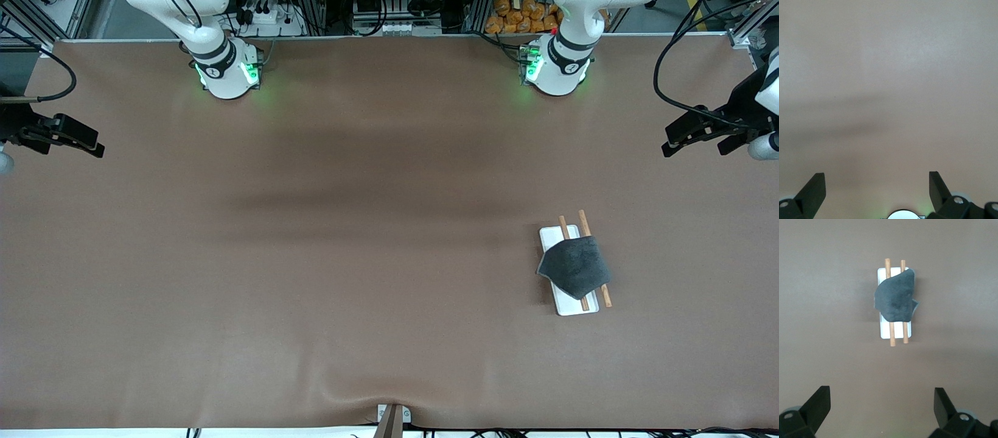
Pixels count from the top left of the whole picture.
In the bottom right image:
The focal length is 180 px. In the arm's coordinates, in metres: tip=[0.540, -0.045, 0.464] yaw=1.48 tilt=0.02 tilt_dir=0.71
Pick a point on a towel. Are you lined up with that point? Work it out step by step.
Towel: at (895, 301)
Going straight down, the gripper lands at: (889, 334)
Gap right in the picture ≈ 0.021 m
Gap up in the picture ≈ 0.107 m
Picture right, in the arm's axes = (cos(yaw), sin(yaw)) = (cos(1.48), sin(1.48)) = (0.091, 0.996)
Picture up, in the arm's axes = (-sin(yaw), cos(yaw)) = (-0.996, 0.091)
Move = gap right × picture right + gap up × picture up = 0.021 × (0.091, 0.996) + 0.107 × (-0.996, 0.091) = (-0.105, 0.031) m
New position = tip + move = (0.540, -0.045) + (-0.105, 0.031) = (0.435, -0.014) m
Distance to move = √((-0.105)² + 0.031²) = 0.109 m
Lined up (within 0.02 m)? 0.109 ≥ 0.02, so no
